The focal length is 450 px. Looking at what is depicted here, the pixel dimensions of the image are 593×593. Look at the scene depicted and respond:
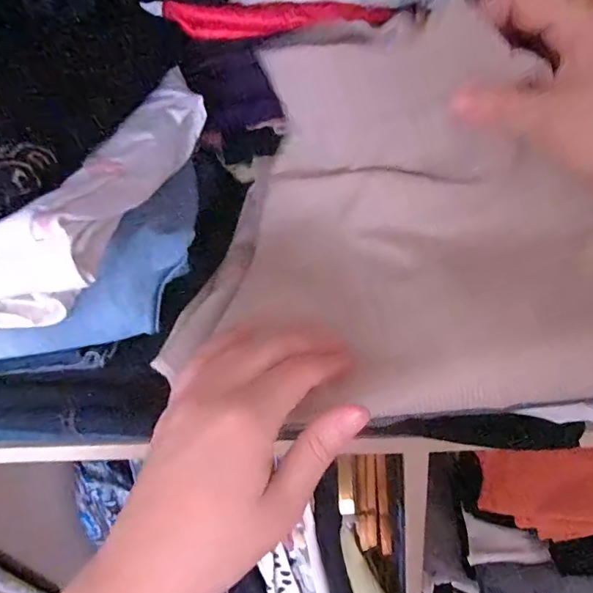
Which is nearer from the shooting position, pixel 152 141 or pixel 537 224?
pixel 537 224

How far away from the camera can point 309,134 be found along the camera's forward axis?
13.71 inches

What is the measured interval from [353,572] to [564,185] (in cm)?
53.5

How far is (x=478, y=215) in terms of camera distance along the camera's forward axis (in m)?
0.272

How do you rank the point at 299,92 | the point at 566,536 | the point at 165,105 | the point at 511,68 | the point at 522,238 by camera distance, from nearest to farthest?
the point at 511,68, the point at 522,238, the point at 299,92, the point at 165,105, the point at 566,536

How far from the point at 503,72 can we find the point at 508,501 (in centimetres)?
45.6

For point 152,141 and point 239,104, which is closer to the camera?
point 152,141

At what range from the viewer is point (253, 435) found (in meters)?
0.199

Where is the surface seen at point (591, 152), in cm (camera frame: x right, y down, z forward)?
(16.7, -8.0, 24.1)

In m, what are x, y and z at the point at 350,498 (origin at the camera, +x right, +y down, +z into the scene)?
(0.065, 0.235, 0.499)

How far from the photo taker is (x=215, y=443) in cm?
19.5

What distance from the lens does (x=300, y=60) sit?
1.047 feet

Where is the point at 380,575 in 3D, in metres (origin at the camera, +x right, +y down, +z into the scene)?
(0.122, 0.398, 0.593)

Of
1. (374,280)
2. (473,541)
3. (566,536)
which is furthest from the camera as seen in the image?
(473,541)

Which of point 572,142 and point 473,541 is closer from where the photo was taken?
point 572,142

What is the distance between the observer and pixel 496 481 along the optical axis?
0.499 metres

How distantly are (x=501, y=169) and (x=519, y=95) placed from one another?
39 mm

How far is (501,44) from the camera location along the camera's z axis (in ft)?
0.764

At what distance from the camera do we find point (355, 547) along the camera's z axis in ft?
1.783

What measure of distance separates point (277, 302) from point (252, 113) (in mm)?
223

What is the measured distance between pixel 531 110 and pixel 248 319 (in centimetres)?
21.0

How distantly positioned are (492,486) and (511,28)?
0.474 metres

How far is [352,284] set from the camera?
0.309m
